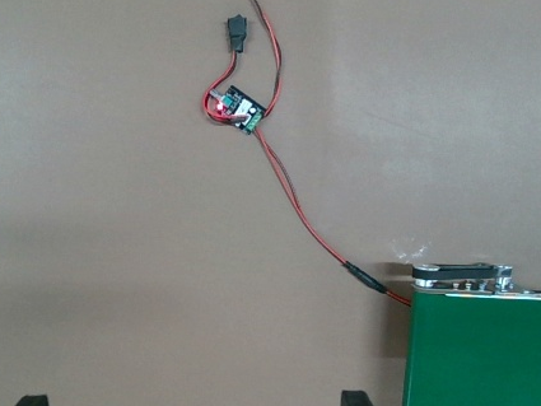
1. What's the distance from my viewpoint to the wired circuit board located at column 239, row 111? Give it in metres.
About 0.558 m
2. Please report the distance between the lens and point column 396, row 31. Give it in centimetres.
About 57.7 cm
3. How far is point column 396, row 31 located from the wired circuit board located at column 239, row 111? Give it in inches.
About 7.9 in
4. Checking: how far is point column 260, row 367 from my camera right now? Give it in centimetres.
About 59.7 cm
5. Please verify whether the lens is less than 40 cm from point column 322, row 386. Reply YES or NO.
NO
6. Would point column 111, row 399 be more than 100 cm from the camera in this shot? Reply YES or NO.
NO
